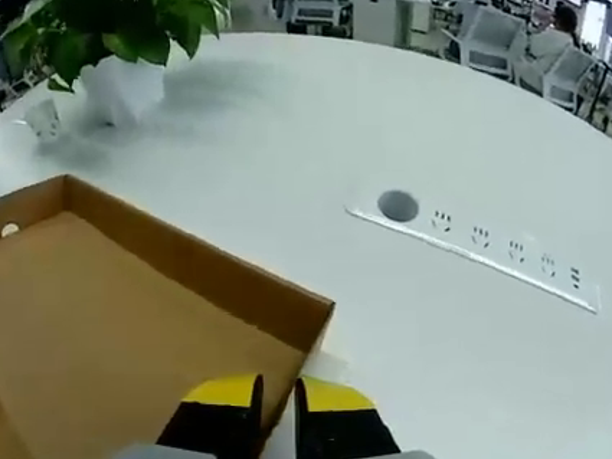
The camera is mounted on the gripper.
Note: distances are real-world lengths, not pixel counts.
[request] Judging from the image, how far is point x=415, y=397 from point x=272, y=102?
[reply] ~41.9 centimeters
[request] I'd like the distance from the camera to the round grommet near x=396, y=206.
[reply] Maybe 28.1 centimeters.
[request] Give me the range from the camera to point x=415, y=397.
[reply] Around 16.9 centimeters.
[request] Need depth of the socket strip near x=474, y=253 from the camera.
[reply] Looks like 24.3 centimeters.
[request] Which has the larger distance to the camera, point x=258, y=98 or point x=486, y=272?
[reply] I think point x=258, y=98.
[request] Please tell me the depth of point x=272, y=102 as seen from the camera.
[reply] Maybe 43.3 centimeters.
[request] From the camera, how far is point x=390, y=134?
[reply] 36.7 centimeters or so.
[request] Guess how far point x=457, y=276 is from the lens.
[reply] I'd say 22.9 centimeters.
